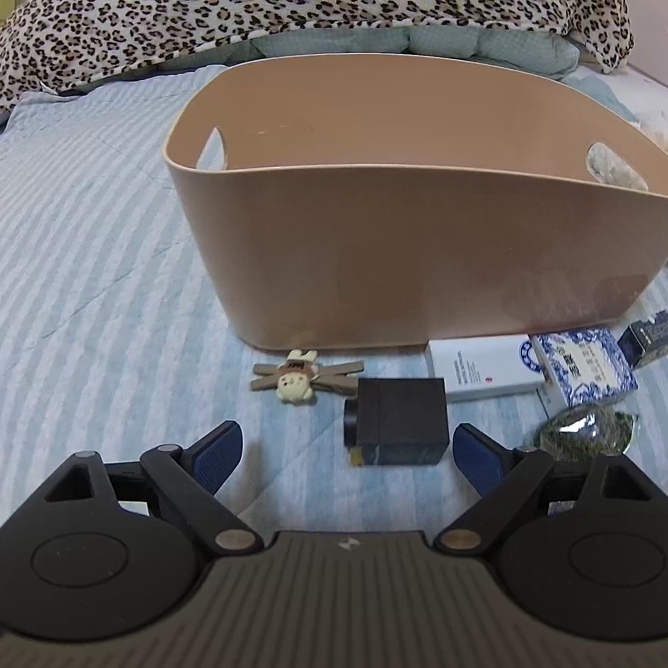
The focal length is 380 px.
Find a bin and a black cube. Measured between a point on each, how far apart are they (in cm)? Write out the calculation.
Bin: pixel (431, 257), depth ≈ 14.2 cm
Black cube: pixel (400, 422), depth ≈ 15.0 cm
Offset across the image ≈ 6.5 cm
Depth offset = 15.0 − 14.2 = 0.8 cm
Distance = √(offset across the image² + depth offset²) = √(6.5² + 0.8²) = 6.5 cm
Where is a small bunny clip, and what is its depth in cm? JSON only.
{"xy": [297, 381], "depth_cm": 17.7}
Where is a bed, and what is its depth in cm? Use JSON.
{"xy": [66, 267], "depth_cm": 23.3}
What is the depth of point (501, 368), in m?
0.182
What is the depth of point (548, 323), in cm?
19.4
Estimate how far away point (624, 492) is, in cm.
7.2
